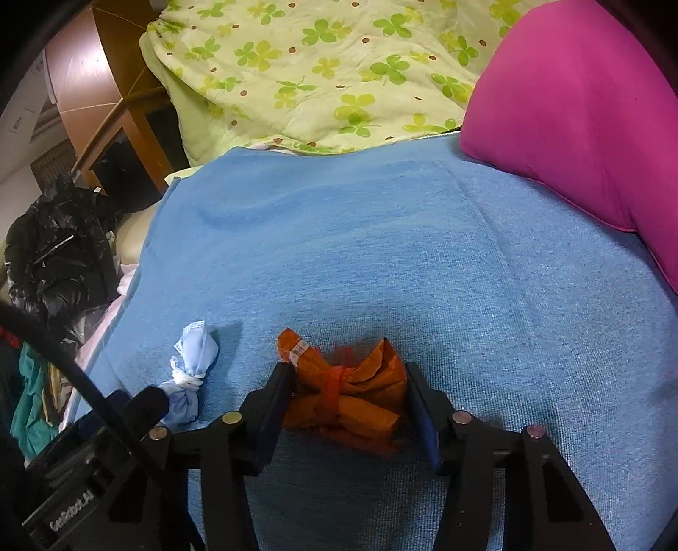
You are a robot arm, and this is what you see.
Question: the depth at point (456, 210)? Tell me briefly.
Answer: Roughly 7.4 inches from the viewpoint.

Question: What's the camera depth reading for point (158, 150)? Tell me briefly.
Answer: It's about 22.1 inches away.

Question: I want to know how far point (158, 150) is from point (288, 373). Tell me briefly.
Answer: I'd say 34.2 inches.

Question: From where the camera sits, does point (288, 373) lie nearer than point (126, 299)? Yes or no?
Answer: Yes.

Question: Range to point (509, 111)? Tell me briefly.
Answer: Its depth is about 6.5 inches.

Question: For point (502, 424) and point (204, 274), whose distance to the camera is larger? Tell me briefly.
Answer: Point (204, 274).

